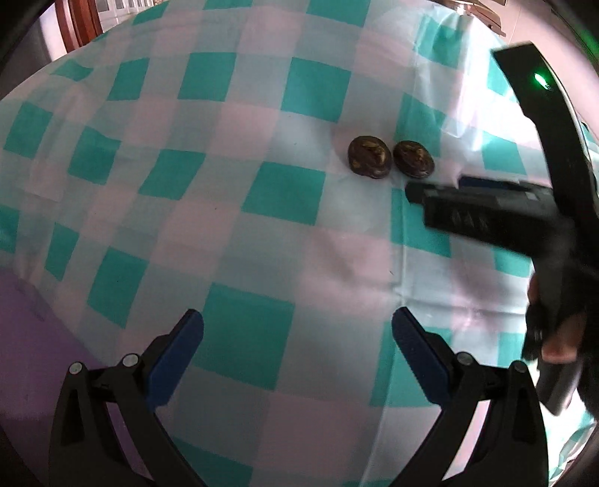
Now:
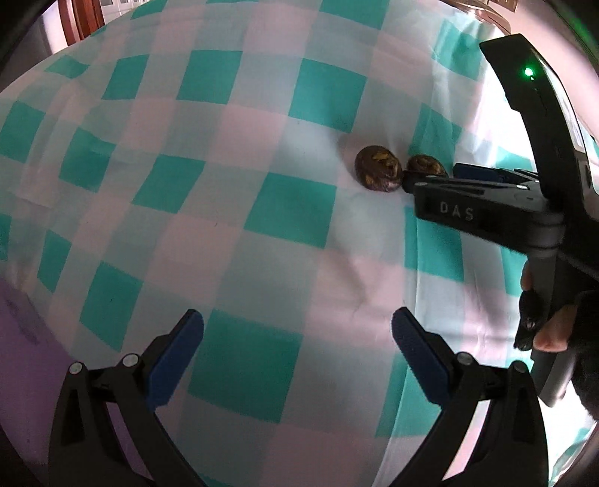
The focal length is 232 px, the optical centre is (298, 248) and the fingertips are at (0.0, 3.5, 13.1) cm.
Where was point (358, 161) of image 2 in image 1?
[350, 150]
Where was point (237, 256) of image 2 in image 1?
[235, 235]
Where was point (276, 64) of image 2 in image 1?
[268, 64]
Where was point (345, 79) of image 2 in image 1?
[331, 74]
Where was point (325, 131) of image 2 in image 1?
[316, 123]
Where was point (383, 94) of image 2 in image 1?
[368, 86]
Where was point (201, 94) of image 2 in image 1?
[200, 93]
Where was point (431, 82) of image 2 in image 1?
[413, 73]
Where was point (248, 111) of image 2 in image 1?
[244, 107]
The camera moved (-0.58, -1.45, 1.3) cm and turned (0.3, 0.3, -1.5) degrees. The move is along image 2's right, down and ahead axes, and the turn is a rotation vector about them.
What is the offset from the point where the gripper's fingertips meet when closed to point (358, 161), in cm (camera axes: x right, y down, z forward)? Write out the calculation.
In image 1: (350, 150)
Lens distortion: small
Corrected for the turn = (350, 150) rotated by (-0.3, -0.3, 1.5) degrees = (351, 153)
Parallax in y = 153 − 161 = -8 px, too small to triangulate
Depth ≈ 17.0 cm
Right of the camera ≈ 4.7 cm
Down from the camera ≈ -6.9 cm
Offset = (right, down, depth) − fingertips = (4.7, -6.9, 17.0) − (0.0, 3.5, 13.1) = (4.7, -10.4, 3.9) cm
Between the fingers? no
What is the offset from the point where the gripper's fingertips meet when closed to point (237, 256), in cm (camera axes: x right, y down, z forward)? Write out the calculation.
In image 1: (235, 235)
Lens distortion: small
Corrected for the turn = (235, 235) rotated by (-0.3, -0.3, 1.5) degrees = (234, 235)
Parallax in y = 235 − 256 = -21 px
Pixels from centre = 235 − 248 = -13 px
Depth = (focal length × move down − pixels from centre × move ahead) ÷ parallax = (232 × (-1.45) − (-13) × 1.3) ÷ (-21) = (-336.4 − (-16.9)) ÷ (-21) = -319.5 ÷ (-21) = 15.2 cm
Right of the camera = (x − centre x) × depth ÷ focal length = (237 − 298) × 15.2 ÷ 232 = -4.0 cm
Down from the camera = (y − centre y) × depth ÷ focal length = (256 − 248) × 15.2 ÷ 232 = 0.5 cm
Offset = (right, down, depth) − fingertips = (-4.0, 0.5, 15.2) − (0.0, 3.5, 13.1) = (-4.0, -3.0, 2.1) cm
Between the fingers? no
